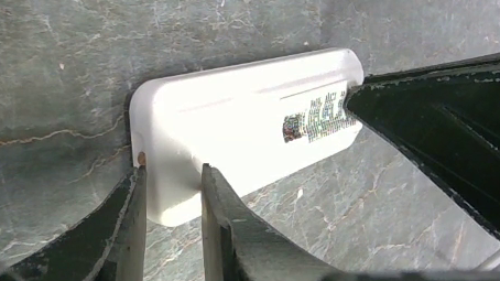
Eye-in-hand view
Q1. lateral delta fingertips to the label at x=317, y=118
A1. 59 millimetres to the right, roughly.

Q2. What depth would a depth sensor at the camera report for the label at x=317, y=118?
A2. Maybe 194 millimetres.

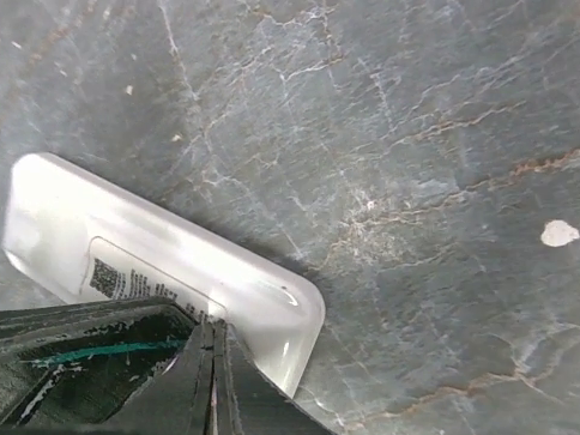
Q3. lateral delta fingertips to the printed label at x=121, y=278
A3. 30 millimetres to the left, roughly.

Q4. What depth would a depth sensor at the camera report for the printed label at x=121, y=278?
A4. Maybe 168 millimetres.

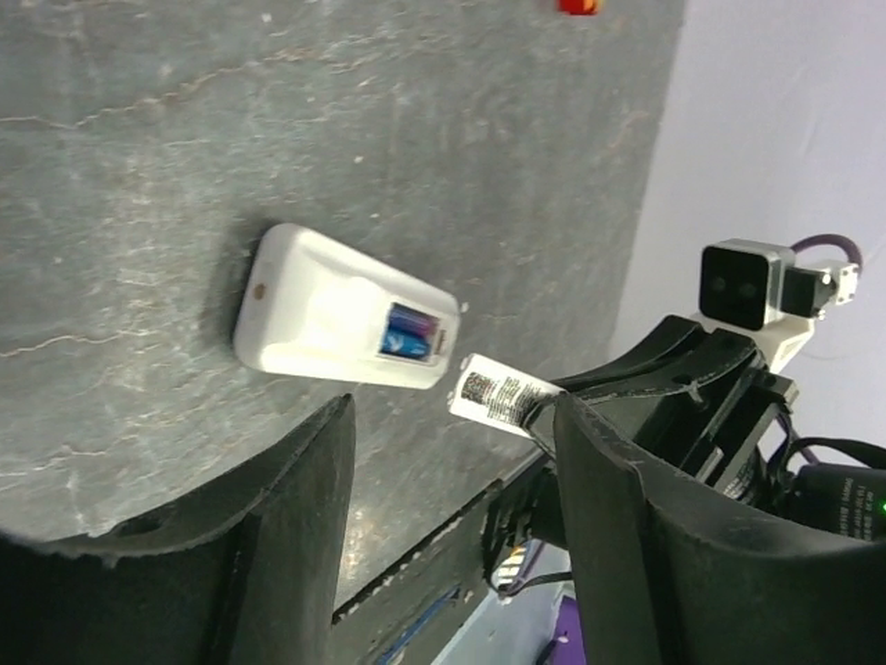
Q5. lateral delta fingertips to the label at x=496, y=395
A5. 15 millimetres to the right, roughly.

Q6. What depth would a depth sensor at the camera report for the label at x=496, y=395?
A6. Maybe 228 millimetres.

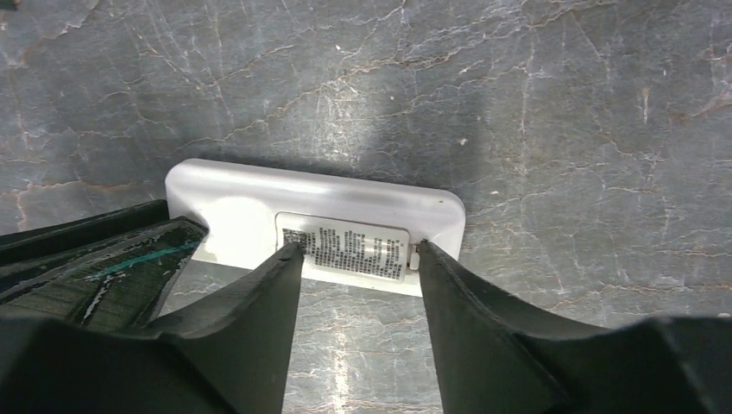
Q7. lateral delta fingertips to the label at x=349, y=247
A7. 5 millimetres to the left, roughly.

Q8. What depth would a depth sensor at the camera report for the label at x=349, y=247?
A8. Maybe 157 millimetres.

